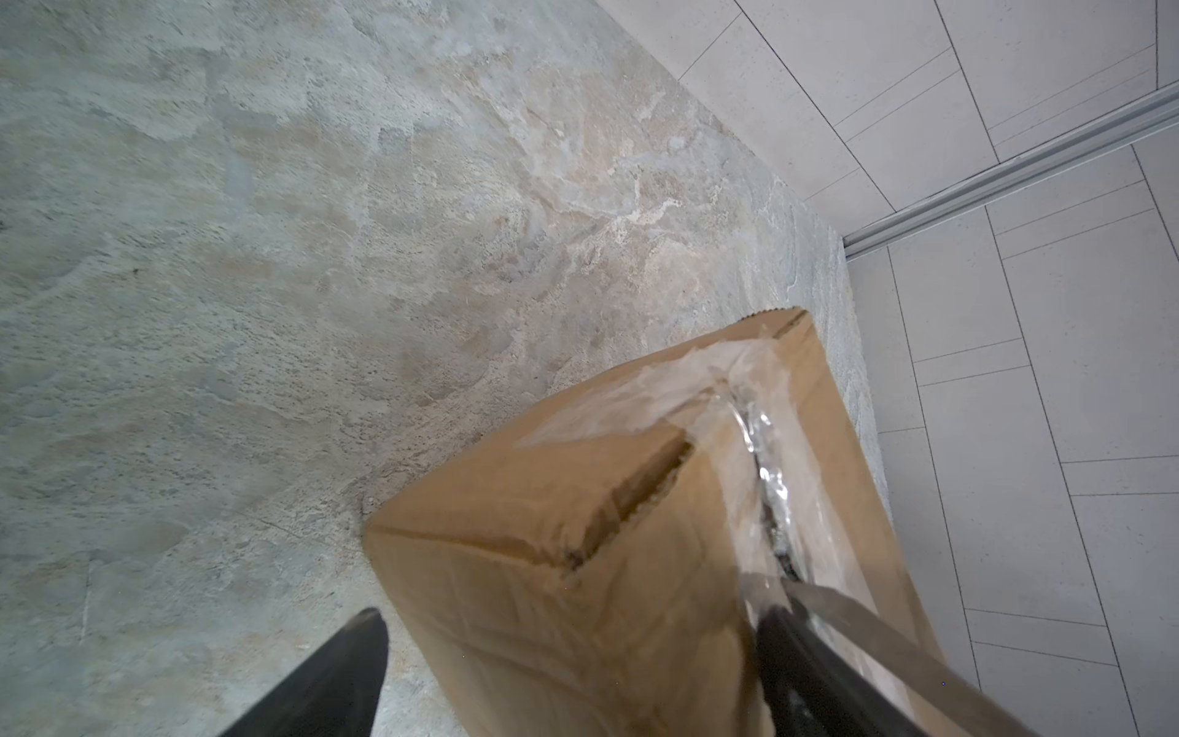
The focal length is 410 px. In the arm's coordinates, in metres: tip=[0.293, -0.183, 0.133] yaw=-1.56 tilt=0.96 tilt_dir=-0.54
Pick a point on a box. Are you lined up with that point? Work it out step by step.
Box: at (554, 559)
Spot straight below the gripper: (566, 631)
Error right in the picture ≈ -0.019 m
Error up in the picture ≈ 0.016 m
Picture right, in the arm's axes = (cos(yaw), sin(yaw)) = (cos(-1.56), sin(-1.56)) = (0.011, -1.000)
Picture up, in the arm's axes = (-sin(yaw), cos(yaw)) = (1.000, 0.011)
Move = error right × picture right + error up × picture up = -0.019 × (0.011, -1.000) + 0.016 × (1.000, 0.011) = (0.016, 0.019) m
Goal = tip + move = (0.293, -0.183) + (0.016, 0.019) = (0.309, -0.164) m
Distance to move = √(0.016² + 0.019²) = 0.025 m
Lined up (within 0.02 m)? 0.025 ≥ 0.02, so no
